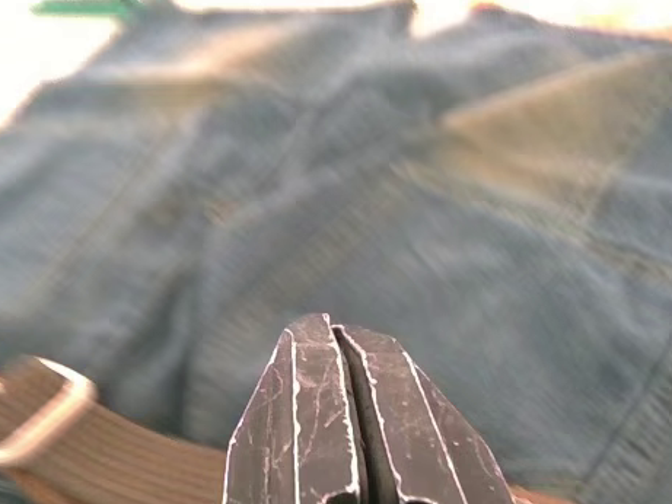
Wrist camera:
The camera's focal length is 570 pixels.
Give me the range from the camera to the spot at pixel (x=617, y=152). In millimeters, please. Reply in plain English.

Around 291 mm.

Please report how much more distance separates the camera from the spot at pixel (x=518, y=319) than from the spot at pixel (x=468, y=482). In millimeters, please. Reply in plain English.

by 156 mm

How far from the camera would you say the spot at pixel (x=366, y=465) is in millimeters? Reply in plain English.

About 65 mm.

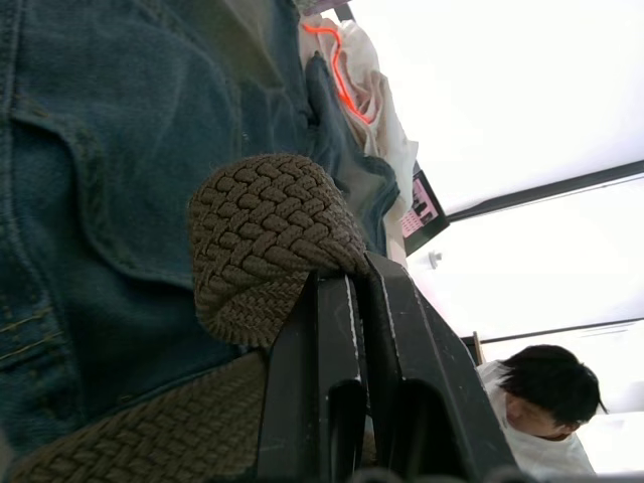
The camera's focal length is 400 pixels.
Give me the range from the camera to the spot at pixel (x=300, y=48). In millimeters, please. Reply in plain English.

Around 466 mm.

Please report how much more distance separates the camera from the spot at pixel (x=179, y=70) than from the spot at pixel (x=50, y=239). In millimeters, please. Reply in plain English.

by 81 mm

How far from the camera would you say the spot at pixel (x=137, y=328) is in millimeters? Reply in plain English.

About 156 mm.

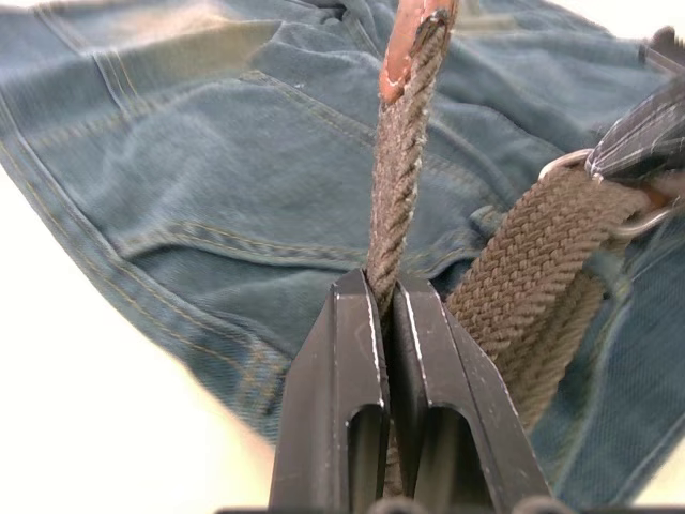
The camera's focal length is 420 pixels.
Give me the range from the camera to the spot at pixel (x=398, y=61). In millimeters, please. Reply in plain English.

Around 83 mm.

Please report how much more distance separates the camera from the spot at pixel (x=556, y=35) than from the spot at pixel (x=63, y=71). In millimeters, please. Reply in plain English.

by 102 mm

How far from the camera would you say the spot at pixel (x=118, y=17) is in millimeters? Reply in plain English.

About 336 mm.

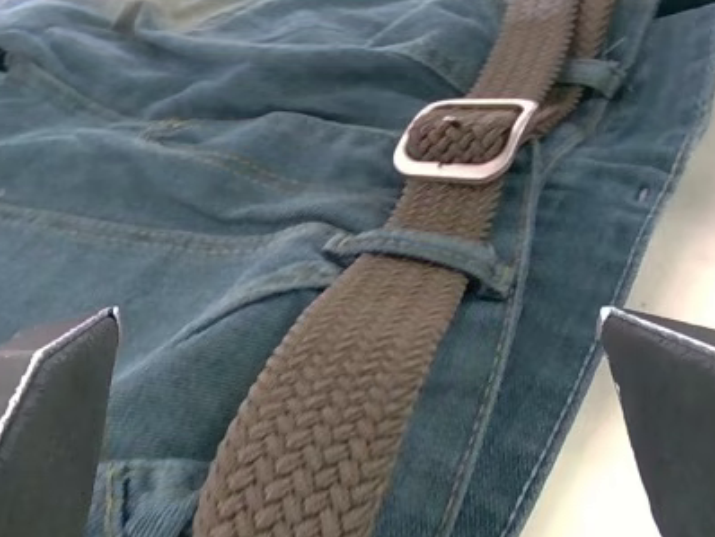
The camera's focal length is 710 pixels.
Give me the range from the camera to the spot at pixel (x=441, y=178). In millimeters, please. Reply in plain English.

Around 232 mm.

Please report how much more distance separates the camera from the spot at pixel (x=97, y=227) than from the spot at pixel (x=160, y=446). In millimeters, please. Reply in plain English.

by 89 mm

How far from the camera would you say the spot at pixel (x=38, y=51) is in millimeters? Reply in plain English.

About 345 mm.

